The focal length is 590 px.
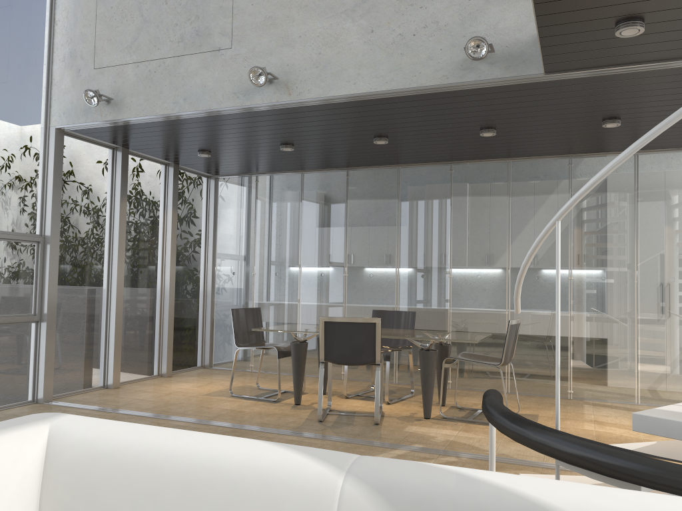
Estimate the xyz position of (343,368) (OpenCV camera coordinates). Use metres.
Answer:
(0.03, 1.42, 7.45)

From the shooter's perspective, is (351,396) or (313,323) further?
(313,323)

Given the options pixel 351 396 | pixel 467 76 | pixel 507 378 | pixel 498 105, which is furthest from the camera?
pixel 507 378

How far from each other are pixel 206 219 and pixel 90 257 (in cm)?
219

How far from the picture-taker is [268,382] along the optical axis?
23.4ft

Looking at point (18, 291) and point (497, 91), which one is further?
point (18, 291)

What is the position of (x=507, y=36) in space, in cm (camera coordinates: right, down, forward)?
(119, -156, 420)

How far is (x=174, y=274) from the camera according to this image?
7514 millimetres

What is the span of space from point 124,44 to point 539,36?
3848 mm

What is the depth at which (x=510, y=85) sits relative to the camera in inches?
171

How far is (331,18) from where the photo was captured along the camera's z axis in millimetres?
4733

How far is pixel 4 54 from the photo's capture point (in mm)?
5409

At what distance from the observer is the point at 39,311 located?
572 cm

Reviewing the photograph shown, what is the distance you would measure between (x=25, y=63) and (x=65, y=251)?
6.07 ft

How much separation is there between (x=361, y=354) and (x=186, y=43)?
3157 mm

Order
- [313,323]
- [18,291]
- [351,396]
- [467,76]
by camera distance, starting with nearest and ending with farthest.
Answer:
1. [467,76]
2. [18,291]
3. [351,396]
4. [313,323]

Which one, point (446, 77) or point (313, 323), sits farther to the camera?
point (313, 323)

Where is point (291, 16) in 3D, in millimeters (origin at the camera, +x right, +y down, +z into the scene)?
(-409, -1975, 4872)

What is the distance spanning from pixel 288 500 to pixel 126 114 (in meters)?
4.72

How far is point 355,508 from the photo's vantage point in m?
1.54

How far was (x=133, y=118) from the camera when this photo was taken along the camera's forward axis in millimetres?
5439

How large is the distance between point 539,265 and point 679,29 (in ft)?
11.8

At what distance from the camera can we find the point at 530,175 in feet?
22.2
